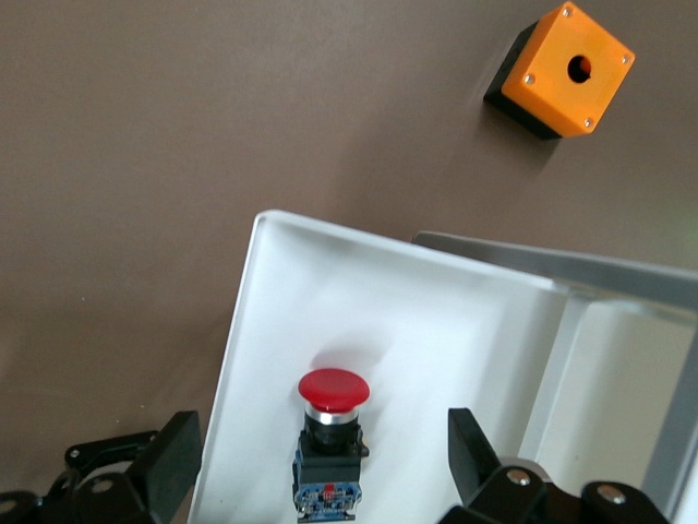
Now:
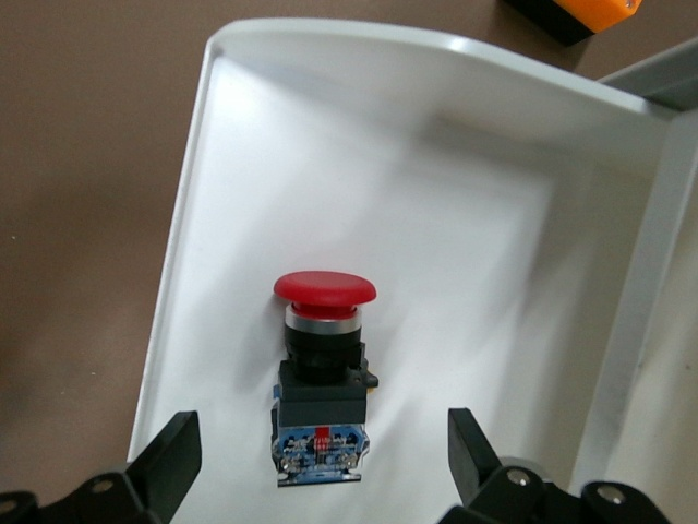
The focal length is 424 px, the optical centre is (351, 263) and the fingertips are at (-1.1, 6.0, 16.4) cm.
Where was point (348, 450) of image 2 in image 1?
[347, 499]
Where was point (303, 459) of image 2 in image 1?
[315, 505]
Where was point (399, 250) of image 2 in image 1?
[389, 353]
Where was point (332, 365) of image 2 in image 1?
[337, 443]
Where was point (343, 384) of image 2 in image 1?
[344, 455]
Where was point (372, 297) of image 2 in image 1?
[366, 397]
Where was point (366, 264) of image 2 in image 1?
[365, 364]
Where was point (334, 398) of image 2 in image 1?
[338, 464]
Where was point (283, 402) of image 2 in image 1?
[302, 467]
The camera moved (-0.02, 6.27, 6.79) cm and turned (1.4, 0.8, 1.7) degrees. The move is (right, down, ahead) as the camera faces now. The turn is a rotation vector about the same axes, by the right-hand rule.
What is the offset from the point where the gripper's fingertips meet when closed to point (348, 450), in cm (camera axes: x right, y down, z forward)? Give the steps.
Match in image 1: (347, 499)
Lens distortion: small
Corrected for the turn = (347, 499) rotated by (-1.4, -0.8, -1.7) degrees = (348, 513)
Parallax in y = 513 − 450 = 63 px
Pixels from centre = 513 − 263 = 250 px
Depth = (focal length × move down − pixels from centre × move ahead) / parallax = (424 × 6.27 − 250 × 6.79) / 63 = (2658.48 − 1697.5) / 63 = 960.98 / 63 = 15.3 cm
Right of the camera = (x − centre x) × depth / focal length = (348 − 351) × 15.3 / 424 = -0.1 cm
Down from the camera = (y − centre y) × depth / focal length = (450 − 263) × 15.3 / 424 = 6.7 cm
From the fingertips = (right, down, depth) − fingertips = (-0.1, 6.7, 15.3) − (-1.1, 6.0, 16.4) = (1.0, 0.7, -1.1) cm
Is that point where the fingertips would close? yes
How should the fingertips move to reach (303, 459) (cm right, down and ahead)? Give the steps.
Match in image 1: (315, 505)
Lens distortion: small
Corrected for the turn = (315, 505) rotated by (-1.4, -0.8, -1.7) degrees = (316, 520)
Parallax in y = 520 − 459 = 61 px
Pixels from centre = 520 − 263 = 257 px
Depth = (focal length × move down − pixels from centre × move ahead) / parallax = (424 × 6.27 − 257 × 6.79) / 61 = (2658.48 − 1745.03) / 61 = 913.45 / 61 = 15.0 cm
Right of the camera = (x − centre x) × depth / focal length = (303 − 351) × 15.0 / 424 = -1.7 cm
Down from the camera = (y − centre y) × depth / focal length = (459 − 263) × 15.0 / 424 = 6.9 cm
From the fingertips = (right, down, depth) − fingertips = (-1.7, 6.9, 15.0) − (-1.1, 6.0, 16.4) = (-0.6, 0.9, -1.4) cm
Is that point where the fingertips would close? yes
